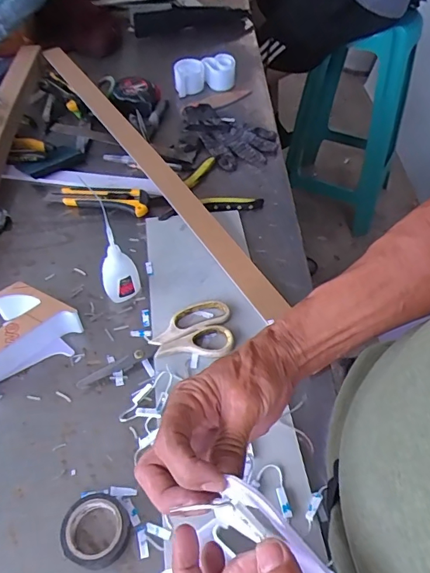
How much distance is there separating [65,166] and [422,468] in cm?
66.8

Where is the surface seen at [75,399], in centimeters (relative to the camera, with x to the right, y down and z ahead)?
(-15.0, 12.2, 49.5)

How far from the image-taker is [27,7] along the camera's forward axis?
85.1 cm

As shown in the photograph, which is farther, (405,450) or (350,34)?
(350,34)

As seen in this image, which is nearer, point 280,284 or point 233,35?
point 280,284

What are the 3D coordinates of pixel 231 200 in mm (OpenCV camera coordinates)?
(25, -130, 695)

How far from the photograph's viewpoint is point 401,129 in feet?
5.68

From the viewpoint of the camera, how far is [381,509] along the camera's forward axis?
0.26 m

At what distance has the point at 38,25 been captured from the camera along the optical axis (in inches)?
36.11

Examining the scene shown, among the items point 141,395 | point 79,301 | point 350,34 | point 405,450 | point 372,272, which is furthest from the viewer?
point 350,34

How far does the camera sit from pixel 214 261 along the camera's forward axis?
61.4cm

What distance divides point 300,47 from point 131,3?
1.532ft

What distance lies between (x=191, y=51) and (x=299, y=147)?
818mm

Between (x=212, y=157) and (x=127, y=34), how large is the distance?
0.51 m

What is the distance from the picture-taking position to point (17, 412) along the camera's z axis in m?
0.49

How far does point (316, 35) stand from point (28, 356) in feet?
3.81

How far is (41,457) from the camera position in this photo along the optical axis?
0.46 metres

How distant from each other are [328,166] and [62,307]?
174.0 centimetres

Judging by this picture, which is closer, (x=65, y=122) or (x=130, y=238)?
(x=130, y=238)

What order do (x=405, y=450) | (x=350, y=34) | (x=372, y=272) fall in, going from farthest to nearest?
1. (x=350, y=34)
2. (x=372, y=272)
3. (x=405, y=450)

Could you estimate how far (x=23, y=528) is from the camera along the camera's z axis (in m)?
0.41

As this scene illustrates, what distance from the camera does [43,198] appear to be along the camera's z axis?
2.299 ft

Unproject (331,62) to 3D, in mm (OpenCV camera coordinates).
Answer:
(379, -731, 1496)
